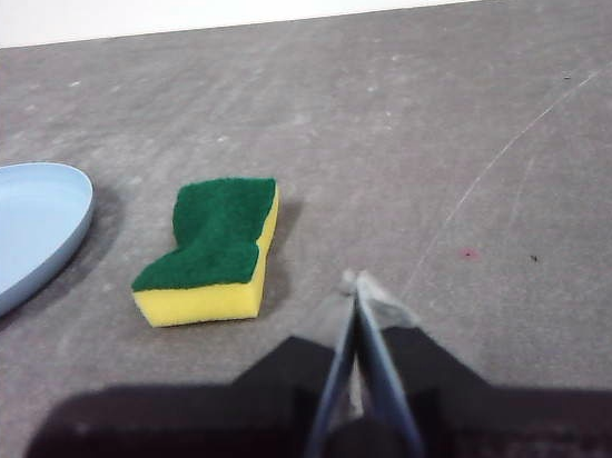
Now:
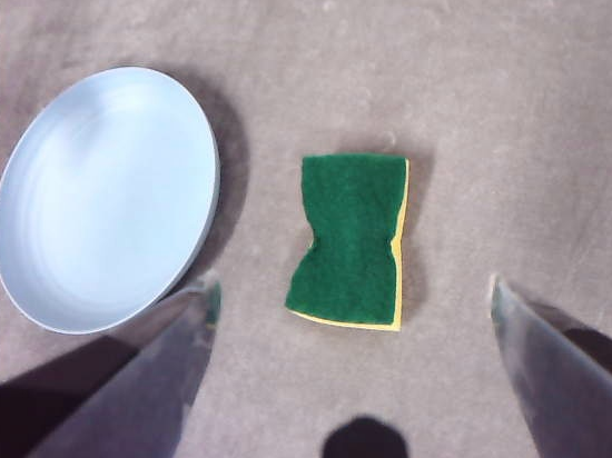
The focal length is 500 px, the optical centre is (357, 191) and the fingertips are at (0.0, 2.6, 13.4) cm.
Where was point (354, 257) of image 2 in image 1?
[218, 235]
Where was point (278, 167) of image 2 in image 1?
[151, 226]
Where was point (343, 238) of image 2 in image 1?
[208, 230]
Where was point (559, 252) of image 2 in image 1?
[409, 248]
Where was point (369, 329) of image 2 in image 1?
[225, 317]
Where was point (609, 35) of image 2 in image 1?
[429, 137]
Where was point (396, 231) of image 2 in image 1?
[263, 231]
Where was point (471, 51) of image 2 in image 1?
[332, 151]
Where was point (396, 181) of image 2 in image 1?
[266, 193]
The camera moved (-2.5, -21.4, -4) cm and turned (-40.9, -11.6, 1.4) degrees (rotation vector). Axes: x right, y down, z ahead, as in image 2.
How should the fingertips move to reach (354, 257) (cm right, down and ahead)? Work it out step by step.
Match in image 1: (218, 235)
Lens distortion: small
Corrected for the turn = (218, 235) rotated by (40.9, 11.6, -1.4) degrees = (305, -162)
Shift in y = -162 − 257 = -419 px
Pixels from centre = -162 − 191 = -353 px
Depth = (focal length × move down − pixels from centre × move ahead) ÷ shift = (500 × (-21.4) − (-353) × (-4)) ÷ (-419) = (-10700 − 1412) ÷ (-419) = -12112 ÷ (-419) = 28.9 cm
Right of the camera = (x − centre x) × depth ÷ focal length = (354 − 357) × 28.9 ÷ 500 = -0.2 cm
Down from the camera = (y − centre y) × depth ÷ focal length = (257 − 191) × 28.9 ÷ 500 = 3.8 cm
Offset = (right, down, depth) − fingertips = (-0.2, 3.8, 28.9) − (0.0, 2.6, 13.4) = (-0.2, 1.2, 15.5) cm
Between the fingers? no
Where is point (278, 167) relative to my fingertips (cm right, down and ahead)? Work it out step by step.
Match in image 1: (151, 226)
Lens distortion: small
Corrected for the turn = (151, 226) rotated by (40.9, 11.6, -1.4) degrees = (229, -168)
Shift in y = -168 − 167 = -335 px
Pixels from centre = -168 − 191 = -359 px
Depth = (focal length × move down − pixels from centre × move ahead) ÷ shift = (500 × (-21.4) − (-359) × (-4)) ÷ (-335) = (-10700 − 1436) ÷ (-335) = -12136 ÷ (-335) = 36.2 cm
Right of the camera = (x − centre x) × depth ÷ focal length = (278 − 357) × 36.2 ÷ 500 = -5.7 cm
Down from the camera = (y − centre y) × depth ÷ focal length = (167 − 191) × 36.2 ÷ 500 = -1.7 cm
Offset = (right, down, depth) − fingertips = (-5.7, -1.7, 36.2) − (0.0, 2.6, 13.4) = (-5.7, -4.3, 22.8) cm
Between the fingers? no
